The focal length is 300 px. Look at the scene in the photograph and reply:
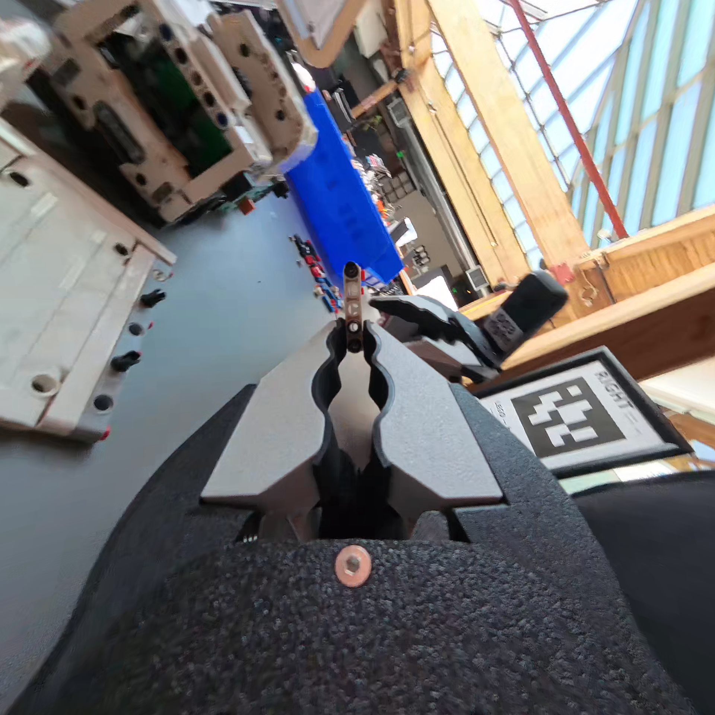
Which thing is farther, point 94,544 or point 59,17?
point 59,17

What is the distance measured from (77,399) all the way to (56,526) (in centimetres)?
3.6

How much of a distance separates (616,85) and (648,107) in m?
0.684

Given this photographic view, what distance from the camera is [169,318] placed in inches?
6.04

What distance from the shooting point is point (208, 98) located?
13.5 centimetres

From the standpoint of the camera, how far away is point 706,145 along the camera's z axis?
12.245 feet

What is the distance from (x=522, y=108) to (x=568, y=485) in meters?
5.501

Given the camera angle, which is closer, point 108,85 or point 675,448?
point 108,85

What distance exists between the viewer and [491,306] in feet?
15.743

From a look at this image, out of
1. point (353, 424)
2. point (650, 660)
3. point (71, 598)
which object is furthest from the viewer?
point (353, 424)

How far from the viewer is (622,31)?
424.0 centimetres

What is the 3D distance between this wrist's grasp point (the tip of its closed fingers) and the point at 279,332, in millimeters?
118

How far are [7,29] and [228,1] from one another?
0.559 meters

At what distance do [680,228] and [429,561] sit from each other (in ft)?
13.827

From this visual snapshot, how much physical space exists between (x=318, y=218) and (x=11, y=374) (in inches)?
19.09

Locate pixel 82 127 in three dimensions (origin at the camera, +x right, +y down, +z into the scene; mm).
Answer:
(-121, -101, 132)

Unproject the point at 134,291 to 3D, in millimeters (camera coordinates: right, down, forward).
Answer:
(-92, -27, 124)

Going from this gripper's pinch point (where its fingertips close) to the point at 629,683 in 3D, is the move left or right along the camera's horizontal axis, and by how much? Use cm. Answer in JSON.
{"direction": "right", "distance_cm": 3.5}

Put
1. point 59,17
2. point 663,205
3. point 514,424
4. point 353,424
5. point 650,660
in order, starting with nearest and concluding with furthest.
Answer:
point 650,660
point 59,17
point 353,424
point 514,424
point 663,205

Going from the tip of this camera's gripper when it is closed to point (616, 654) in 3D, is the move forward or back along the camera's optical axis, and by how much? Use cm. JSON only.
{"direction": "back", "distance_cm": 10.9}

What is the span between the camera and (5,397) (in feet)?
0.266

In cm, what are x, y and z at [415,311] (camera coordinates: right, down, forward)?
(5.2, -4.2, 26.9)

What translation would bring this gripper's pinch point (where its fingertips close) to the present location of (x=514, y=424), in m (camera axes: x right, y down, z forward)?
(0.347, 0.163, 0.512)

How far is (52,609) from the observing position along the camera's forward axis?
0.079 m

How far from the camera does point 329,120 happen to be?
0.473 m

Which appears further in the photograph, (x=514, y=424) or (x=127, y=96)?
(x=514, y=424)

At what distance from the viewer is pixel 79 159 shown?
14.5cm
